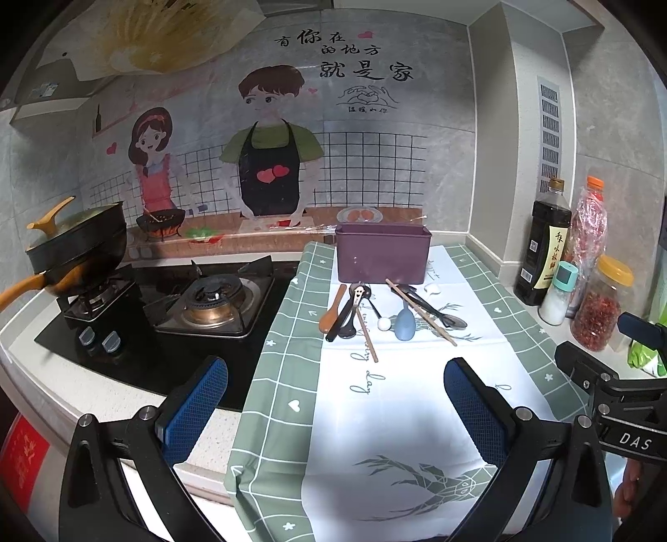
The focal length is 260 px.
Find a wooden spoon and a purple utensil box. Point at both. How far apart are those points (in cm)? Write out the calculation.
Wooden spoon: pixel (327, 320), depth ≈ 41.8 cm
Purple utensil box: pixel (374, 253), depth ≈ 49.5 cm
Gap in the image plane ≈ 14.8 cm
Depth gap = 49.5 - 41.8 = 7.7 cm
Distance = √(gap in the image plane² + depth gap²) = √(14.8² + 7.7²) = 16.7 cm
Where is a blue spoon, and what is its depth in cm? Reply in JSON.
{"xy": [406, 326], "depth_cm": 38.4}
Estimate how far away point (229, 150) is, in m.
0.572
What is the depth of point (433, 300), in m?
0.468
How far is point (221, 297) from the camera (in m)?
0.433
